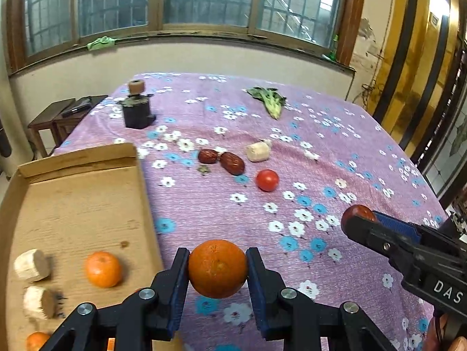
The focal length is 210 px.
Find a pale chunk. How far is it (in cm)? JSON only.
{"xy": [257, 153], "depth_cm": 31.8}
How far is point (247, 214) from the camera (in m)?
0.258
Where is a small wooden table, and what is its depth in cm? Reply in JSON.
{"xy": [62, 121], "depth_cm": 99.1}
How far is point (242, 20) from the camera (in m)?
1.045
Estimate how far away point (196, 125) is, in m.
0.370
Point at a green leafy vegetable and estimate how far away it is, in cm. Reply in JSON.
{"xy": [270, 101], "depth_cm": 47.7}
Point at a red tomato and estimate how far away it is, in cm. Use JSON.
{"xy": [267, 180], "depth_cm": 27.6}
